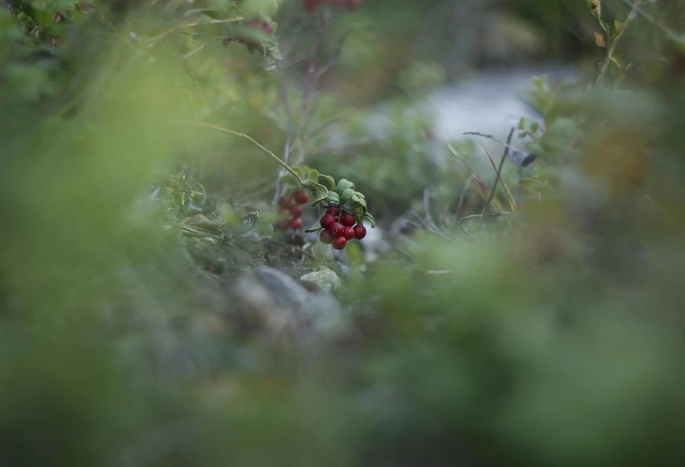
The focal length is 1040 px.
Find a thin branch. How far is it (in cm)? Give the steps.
Location: (290, 128)
Endpoints: (274, 204), (281, 61)
Span in pixels = √((281 − 274)² + (204 − 61)²) = 143 px
True span ≈ 11.3 cm
Distance = focal length × true span ÷ span in pixels = 1040 × 11.3 ÷ 143 = 82.2 cm
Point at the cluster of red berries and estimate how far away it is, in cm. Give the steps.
Location: (340, 228)
Endpoints: (320, 221), (365, 236)
Span in pixels = √((365 − 320)² + (236 − 221)²) = 47 px
True span ≈ 3.0 cm
Distance = focal length × true span ÷ span in pixels = 1040 × 3.0 ÷ 47 = 66.4 cm
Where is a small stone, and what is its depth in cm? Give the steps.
Location: (323, 279)
Endpoints: (299, 277), (340, 282)
Span in pixels = √((340 − 299)² + (282 − 277)²) = 41 px
True span ≈ 2.4 cm
Distance = focal length × true span ÷ span in pixels = 1040 × 2.4 ÷ 41 = 60.9 cm
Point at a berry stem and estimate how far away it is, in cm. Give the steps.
Location: (250, 140)
Endpoints: (183, 120), (306, 185)
Span in pixels = √((306 − 183)² + (185 − 120)²) = 139 px
True span ≈ 8.3 cm
Distance = focal length × true span ÷ span in pixels = 1040 × 8.3 ÷ 139 = 62.1 cm
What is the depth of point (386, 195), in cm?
92.7
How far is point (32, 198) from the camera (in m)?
0.457
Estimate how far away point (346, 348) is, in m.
0.479
